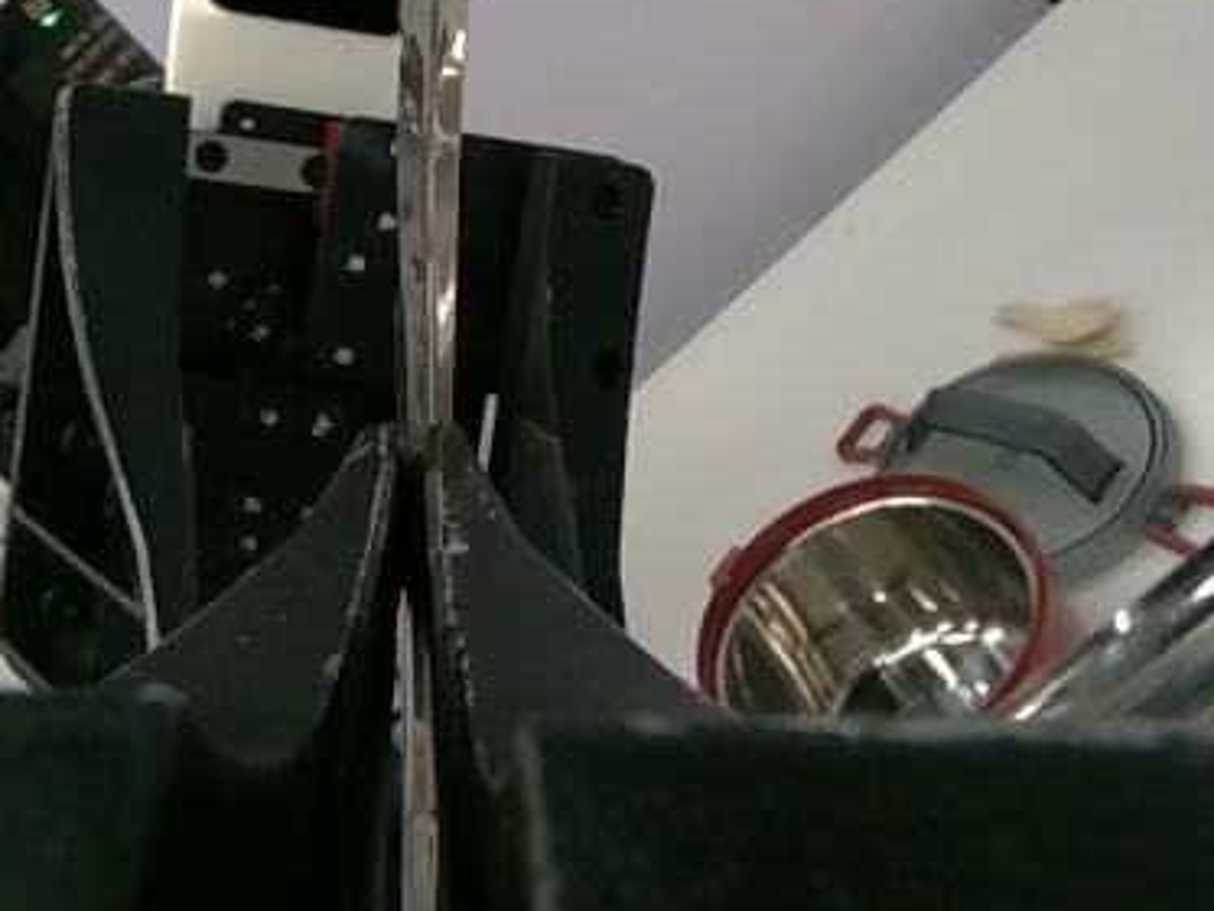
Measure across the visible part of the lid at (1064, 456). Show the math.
Real size ≈ 11.2 cm
Edges: (944, 385), (1162, 515)
Apparent size = √((1162 − 944)² + (515 − 385)²) = 254 px
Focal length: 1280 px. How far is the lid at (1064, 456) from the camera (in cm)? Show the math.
Depth = focal length × real size ÷ apparent size = 1280 × 11.2 ÷ 254 = 56.4 cm
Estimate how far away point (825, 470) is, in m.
0.709
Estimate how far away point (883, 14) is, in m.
0.951
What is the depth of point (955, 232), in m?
0.795
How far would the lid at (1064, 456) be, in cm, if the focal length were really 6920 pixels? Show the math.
Depth = focal length × real size ÷ apparent size = 6920 × 11.2 ÷ 254 = 305.1 cm
